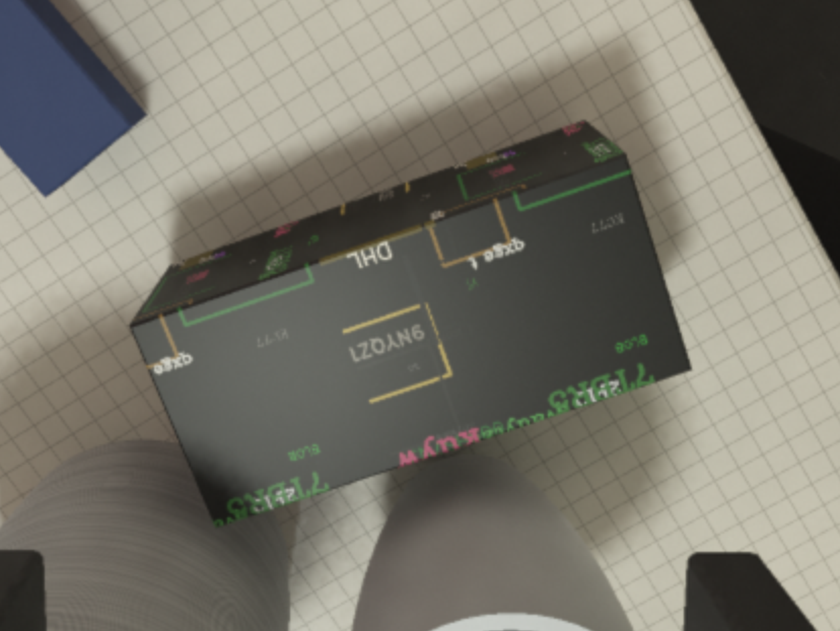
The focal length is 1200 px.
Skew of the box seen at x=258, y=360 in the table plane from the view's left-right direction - 19 degrees
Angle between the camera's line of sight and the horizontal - 73 degrees
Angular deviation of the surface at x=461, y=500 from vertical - 7 degrees
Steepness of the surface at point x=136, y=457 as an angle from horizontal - 86 degrees
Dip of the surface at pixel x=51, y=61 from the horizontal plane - 0 degrees
